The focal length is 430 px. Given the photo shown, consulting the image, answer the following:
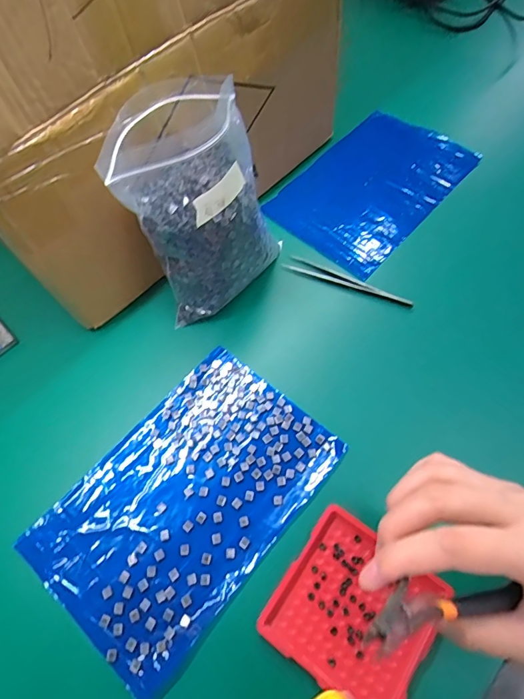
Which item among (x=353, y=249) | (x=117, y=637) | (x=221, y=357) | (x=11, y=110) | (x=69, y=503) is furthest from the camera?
(x=353, y=249)

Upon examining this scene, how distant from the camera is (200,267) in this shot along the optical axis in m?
0.362

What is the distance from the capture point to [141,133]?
33.0 centimetres

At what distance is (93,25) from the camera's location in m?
0.273

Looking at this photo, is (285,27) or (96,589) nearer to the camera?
(96,589)

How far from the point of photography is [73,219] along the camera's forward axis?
0.338 m

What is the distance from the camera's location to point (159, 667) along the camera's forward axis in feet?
0.964

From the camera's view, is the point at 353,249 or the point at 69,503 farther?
the point at 353,249

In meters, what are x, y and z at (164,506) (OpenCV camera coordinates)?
(-0.078, 0.126, 0.345)

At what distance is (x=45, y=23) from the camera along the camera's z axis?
0.254 meters

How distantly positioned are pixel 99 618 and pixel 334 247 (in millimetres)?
390

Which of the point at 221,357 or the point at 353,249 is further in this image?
the point at 353,249

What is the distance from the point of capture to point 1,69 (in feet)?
0.818

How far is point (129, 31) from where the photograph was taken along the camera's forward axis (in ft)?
0.959

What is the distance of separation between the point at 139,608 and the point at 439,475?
0.775ft

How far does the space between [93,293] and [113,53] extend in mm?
187

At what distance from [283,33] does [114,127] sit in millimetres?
191

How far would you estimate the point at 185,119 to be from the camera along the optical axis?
1.166ft

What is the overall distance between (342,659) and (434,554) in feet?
0.518

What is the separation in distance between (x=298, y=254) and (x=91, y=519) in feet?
1.032

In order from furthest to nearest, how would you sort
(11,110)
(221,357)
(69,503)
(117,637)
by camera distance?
(221,357) > (69,503) > (117,637) > (11,110)

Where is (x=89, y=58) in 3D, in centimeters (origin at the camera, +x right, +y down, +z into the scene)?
(-11.3, -19.1, 28.1)

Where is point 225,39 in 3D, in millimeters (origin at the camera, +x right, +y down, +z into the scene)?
(-30, -249, 345)
